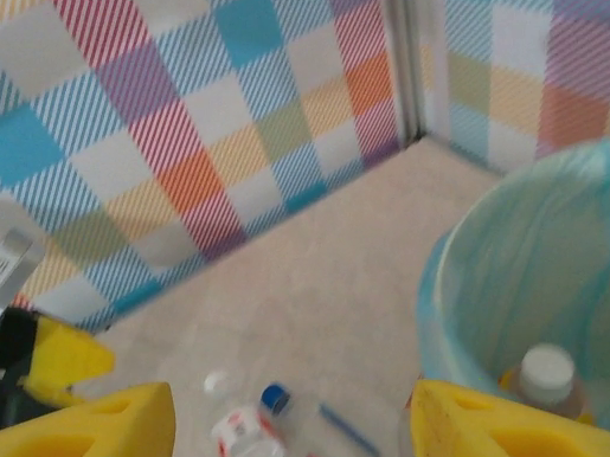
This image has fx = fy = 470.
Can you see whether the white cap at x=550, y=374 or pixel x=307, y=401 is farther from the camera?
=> pixel x=307, y=401
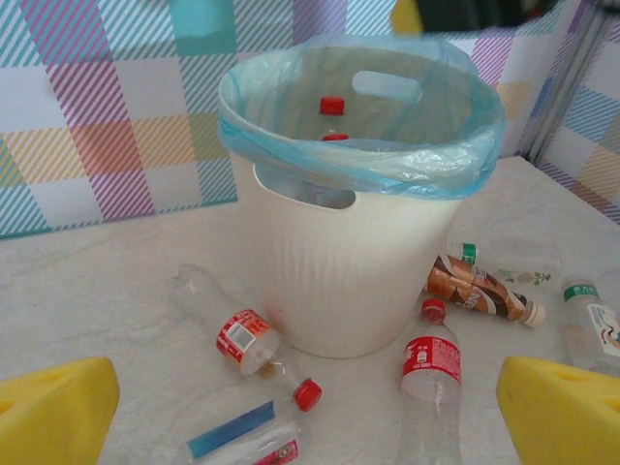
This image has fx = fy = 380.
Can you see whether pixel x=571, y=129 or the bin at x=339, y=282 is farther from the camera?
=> pixel x=571, y=129
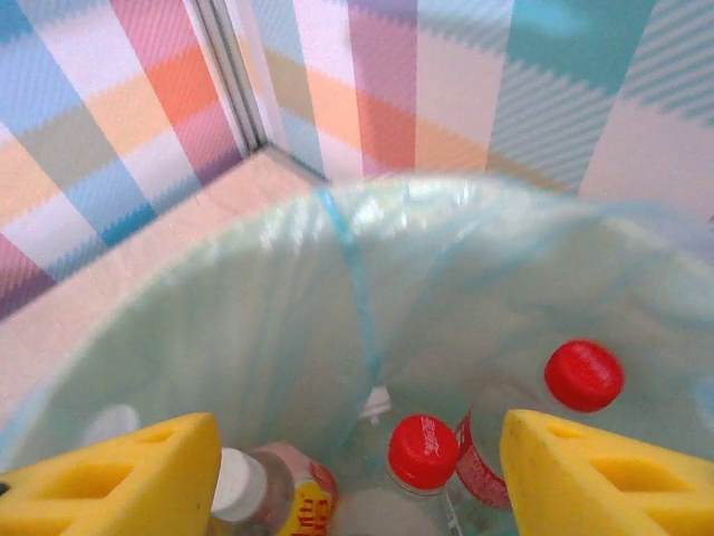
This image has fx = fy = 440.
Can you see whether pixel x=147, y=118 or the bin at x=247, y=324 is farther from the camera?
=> pixel x=147, y=118
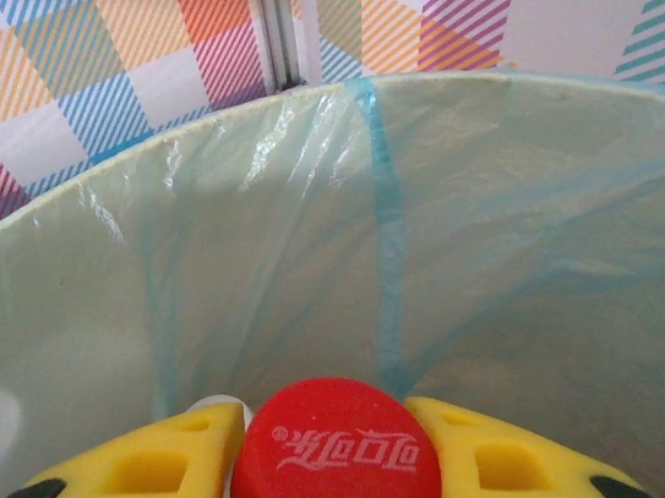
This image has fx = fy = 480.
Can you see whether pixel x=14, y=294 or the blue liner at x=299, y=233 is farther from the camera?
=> blue liner at x=299, y=233
